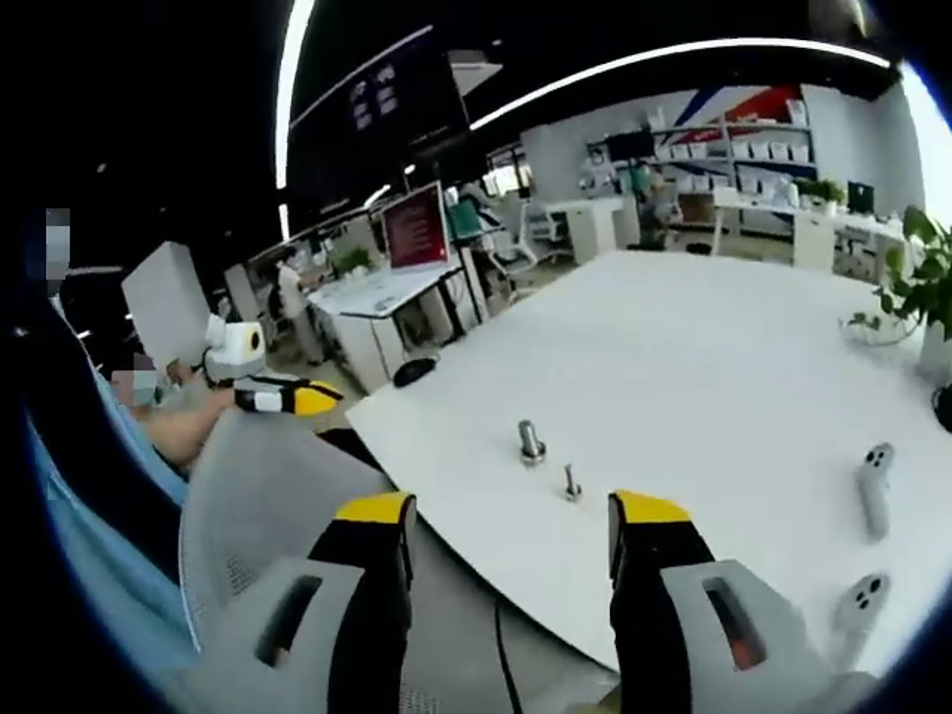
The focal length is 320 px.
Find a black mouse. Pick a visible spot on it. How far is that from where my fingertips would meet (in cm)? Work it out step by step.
Where the fingertips would meet: pixel (523, 486), depth ≈ 12.8 cm
Black mouse: pixel (414, 368), depth ≈ 72.6 cm
Ahead = object depth − fingertip depth = 72.6 − 12.8 = 59.8 cm
Right of the fingertips ≈ -20.7 cm
Down from the fingertips ≈ -3.1 cm
Distance = √(ahead² + right² + down²) = √(59.8² + (-20.7)² + (-3.1)²) = 63.4 cm
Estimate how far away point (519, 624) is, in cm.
23.3
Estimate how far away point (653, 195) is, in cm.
349.0
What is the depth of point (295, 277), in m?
3.162
